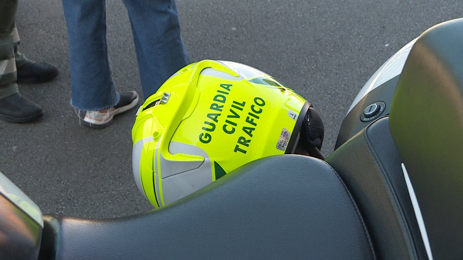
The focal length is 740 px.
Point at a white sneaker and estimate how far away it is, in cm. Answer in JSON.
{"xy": [111, 112], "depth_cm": 228.1}
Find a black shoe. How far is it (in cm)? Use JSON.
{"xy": [36, 72], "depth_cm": 244.0}
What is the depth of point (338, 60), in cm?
247.4
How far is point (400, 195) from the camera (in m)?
1.106
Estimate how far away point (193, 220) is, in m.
1.091
